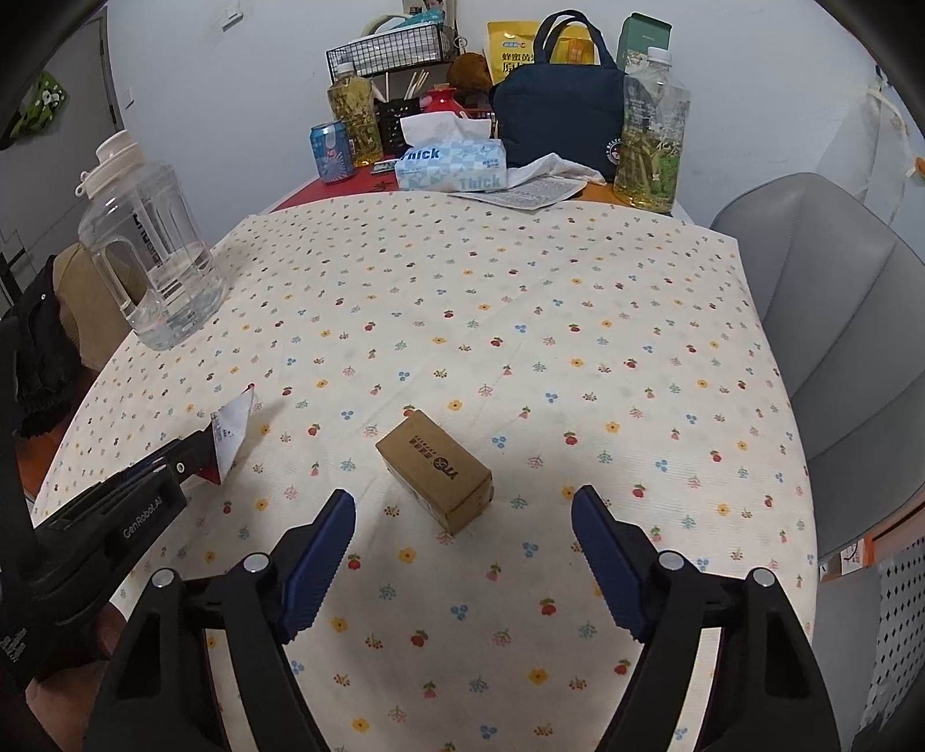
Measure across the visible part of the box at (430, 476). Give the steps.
Actual span ≈ 2.7 cm
Edges: (413, 493), (461, 446)
Apparent span = sqrt((461 - 413)^2 + (493 - 446)^2) = 67 px
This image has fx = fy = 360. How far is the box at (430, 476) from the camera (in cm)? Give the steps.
Distance from the camera = focal length * actual span / apparent span = 360 * 2.7 / 67 = 14.5 cm
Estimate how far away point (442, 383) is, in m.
0.210
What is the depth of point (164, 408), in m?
0.218
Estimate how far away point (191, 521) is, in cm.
16.0
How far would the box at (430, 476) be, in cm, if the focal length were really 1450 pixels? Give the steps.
Distance from the camera = focal length * actual span / apparent span = 1450 * 2.7 / 67 = 58.4 cm
